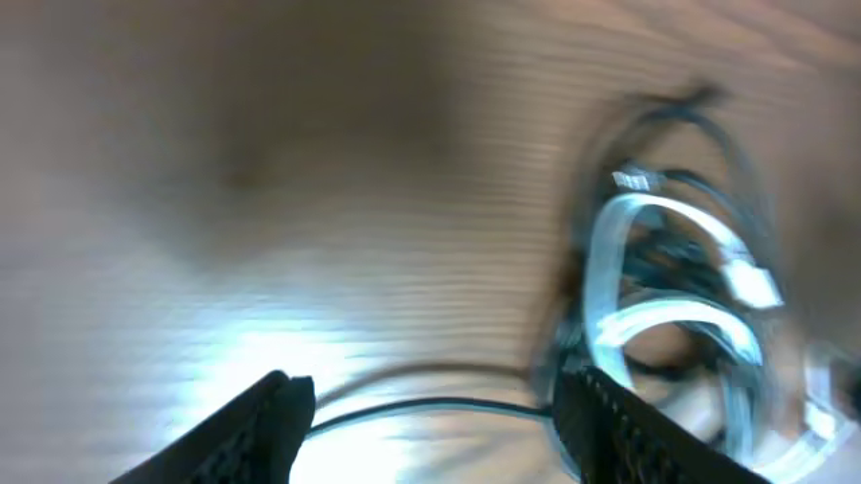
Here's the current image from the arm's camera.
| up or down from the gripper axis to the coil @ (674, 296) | down |
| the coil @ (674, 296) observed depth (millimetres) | 209 |
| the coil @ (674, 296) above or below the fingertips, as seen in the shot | above |
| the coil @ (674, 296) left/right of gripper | right |
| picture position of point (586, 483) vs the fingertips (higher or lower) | lower |
